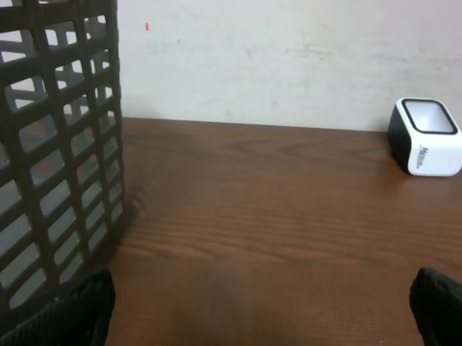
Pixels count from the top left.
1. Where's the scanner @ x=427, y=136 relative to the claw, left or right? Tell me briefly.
For the scanner @ x=427, y=136, it's right.
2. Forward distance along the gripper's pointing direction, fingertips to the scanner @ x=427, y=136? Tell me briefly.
Estimated 0.361 m.
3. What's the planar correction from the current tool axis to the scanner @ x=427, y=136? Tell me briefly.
Move 0.243 m to the right and 0.079 m down.
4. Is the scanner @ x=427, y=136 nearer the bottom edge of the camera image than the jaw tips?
No.
